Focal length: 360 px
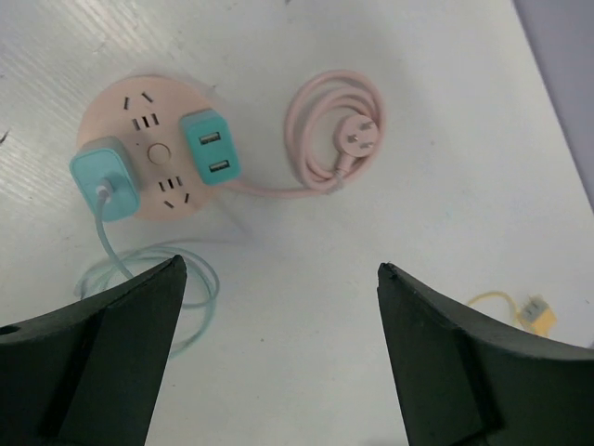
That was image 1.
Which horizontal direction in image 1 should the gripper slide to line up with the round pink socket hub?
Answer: left
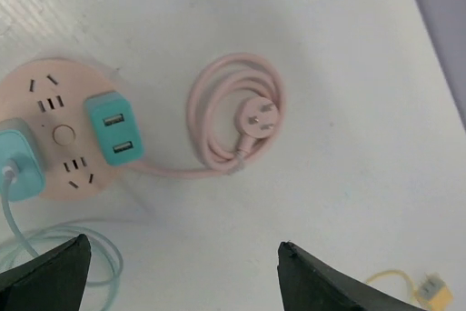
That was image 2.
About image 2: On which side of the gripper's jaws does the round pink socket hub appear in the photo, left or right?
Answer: left
